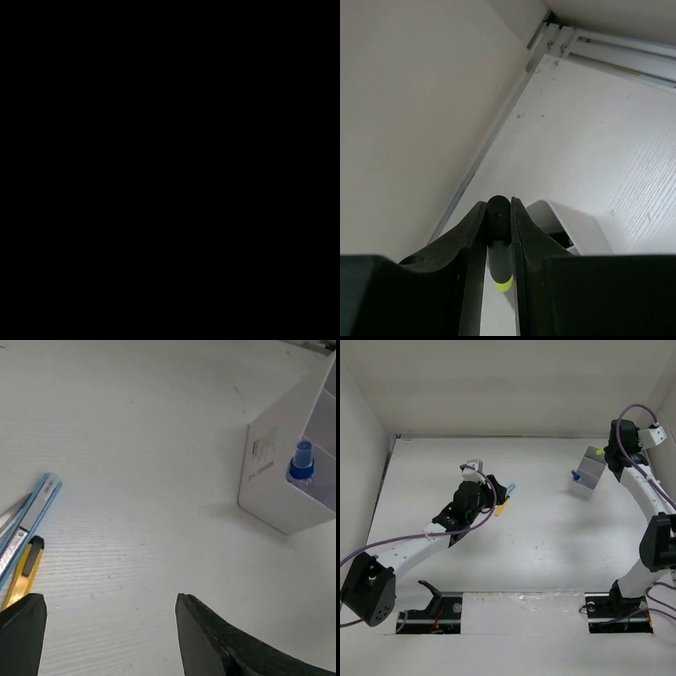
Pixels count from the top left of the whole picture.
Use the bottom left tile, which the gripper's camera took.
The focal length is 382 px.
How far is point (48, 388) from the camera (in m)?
0.374
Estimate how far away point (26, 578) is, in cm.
30.4
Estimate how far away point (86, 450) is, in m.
0.373
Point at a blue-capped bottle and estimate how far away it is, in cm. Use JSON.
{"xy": [300, 466], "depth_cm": 38.3}
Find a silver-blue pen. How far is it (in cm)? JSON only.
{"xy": [26, 525], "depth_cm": 31.5}
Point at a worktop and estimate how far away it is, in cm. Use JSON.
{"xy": [151, 437], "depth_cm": 41.7}
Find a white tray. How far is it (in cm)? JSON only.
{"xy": [268, 476], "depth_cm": 41.4}
